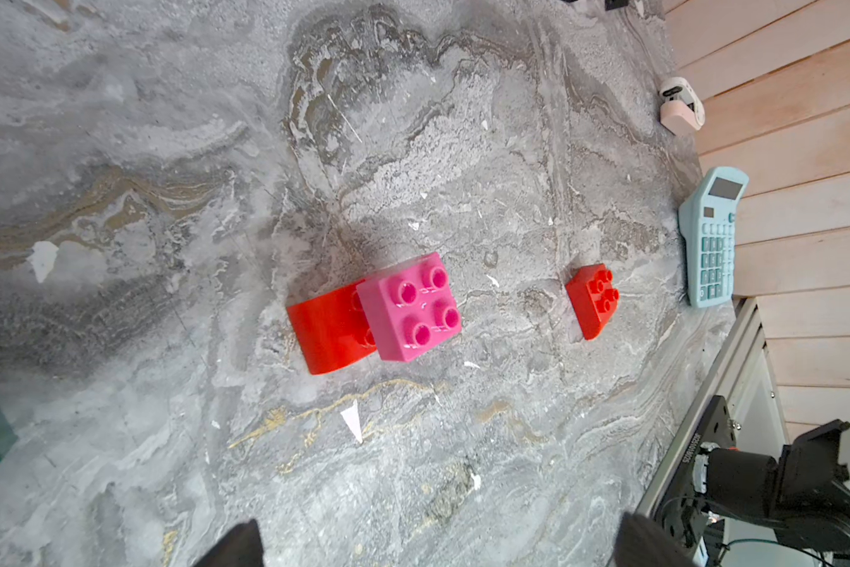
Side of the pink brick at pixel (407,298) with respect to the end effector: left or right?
left
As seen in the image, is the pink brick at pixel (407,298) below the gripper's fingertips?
no
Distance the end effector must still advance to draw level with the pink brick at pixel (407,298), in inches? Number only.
3.3
